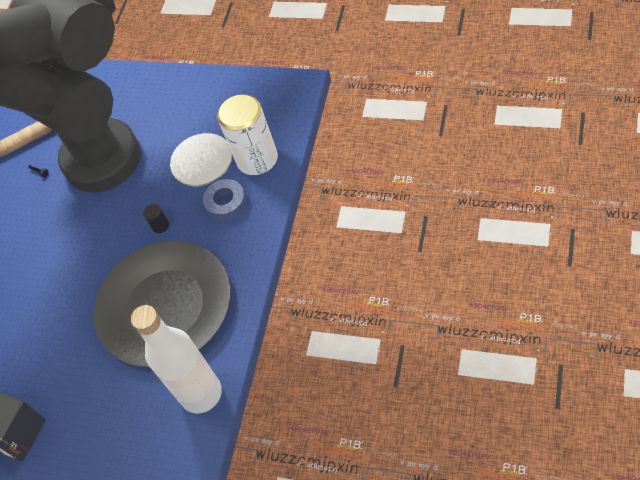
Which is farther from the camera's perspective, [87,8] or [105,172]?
[105,172]

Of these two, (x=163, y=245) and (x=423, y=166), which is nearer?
(x=163, y=245)

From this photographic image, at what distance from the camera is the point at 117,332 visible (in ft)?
4.264

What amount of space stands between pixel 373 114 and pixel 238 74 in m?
1.044

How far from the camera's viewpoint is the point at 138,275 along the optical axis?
134.8 cm

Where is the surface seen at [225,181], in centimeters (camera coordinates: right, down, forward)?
(-14.5, -9.0, 139.6)

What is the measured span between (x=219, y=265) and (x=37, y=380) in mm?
304

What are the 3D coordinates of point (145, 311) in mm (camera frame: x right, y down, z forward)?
(-201, 82, 1049)

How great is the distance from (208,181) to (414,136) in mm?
1149

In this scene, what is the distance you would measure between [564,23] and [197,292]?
168.3cm

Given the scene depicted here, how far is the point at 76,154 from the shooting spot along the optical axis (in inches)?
55.63

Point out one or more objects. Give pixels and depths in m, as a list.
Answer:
- coaster (201, 159): 1.446 m
- cylinder (156, 218): 1.359 m

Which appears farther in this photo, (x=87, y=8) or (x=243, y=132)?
(x=243, y=132)

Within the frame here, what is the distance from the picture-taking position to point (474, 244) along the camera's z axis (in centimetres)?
226.5

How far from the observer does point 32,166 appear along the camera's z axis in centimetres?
149.3

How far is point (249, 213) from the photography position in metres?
1.380

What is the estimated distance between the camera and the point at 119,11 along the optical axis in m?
2.934

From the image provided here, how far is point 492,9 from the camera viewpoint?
266.0 centimetres
